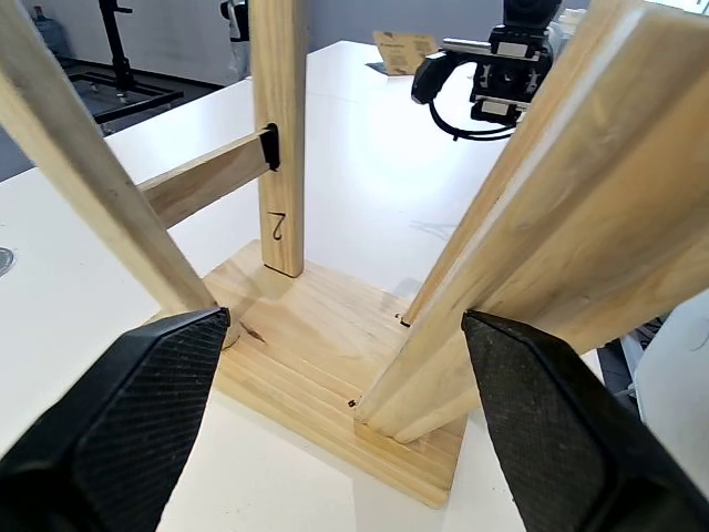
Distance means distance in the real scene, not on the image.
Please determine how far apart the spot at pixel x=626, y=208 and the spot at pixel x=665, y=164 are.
0.4 in
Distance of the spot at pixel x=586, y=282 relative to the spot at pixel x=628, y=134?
1.3 in
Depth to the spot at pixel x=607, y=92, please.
2.5 in
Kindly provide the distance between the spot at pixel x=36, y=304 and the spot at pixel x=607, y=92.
15.5 in
